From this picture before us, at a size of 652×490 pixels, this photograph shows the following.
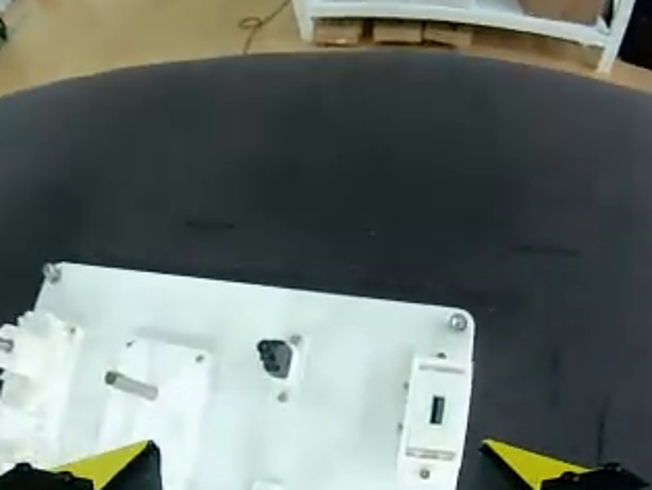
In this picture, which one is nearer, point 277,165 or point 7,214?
point 277,165

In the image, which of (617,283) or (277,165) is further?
(277,165)

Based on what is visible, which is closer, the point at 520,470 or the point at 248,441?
the point at 520,470

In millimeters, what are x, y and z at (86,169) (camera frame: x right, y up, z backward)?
(-207, 71, -339)

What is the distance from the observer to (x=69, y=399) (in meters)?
0.233

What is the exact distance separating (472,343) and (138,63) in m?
1.758

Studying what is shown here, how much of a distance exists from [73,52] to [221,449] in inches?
86.44

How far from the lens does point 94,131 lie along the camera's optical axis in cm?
36.2

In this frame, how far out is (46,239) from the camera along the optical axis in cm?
30.9

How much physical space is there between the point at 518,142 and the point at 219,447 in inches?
10.83

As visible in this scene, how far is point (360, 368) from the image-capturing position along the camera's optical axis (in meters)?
0.220

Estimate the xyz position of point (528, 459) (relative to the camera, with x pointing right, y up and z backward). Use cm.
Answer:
(4.6, -4.7, -8.3)

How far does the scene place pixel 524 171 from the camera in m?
0.274

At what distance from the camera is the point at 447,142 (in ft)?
0.961

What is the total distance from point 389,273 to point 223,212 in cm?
11.8

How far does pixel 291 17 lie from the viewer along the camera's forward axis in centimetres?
151.8

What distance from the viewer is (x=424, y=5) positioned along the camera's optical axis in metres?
1.237
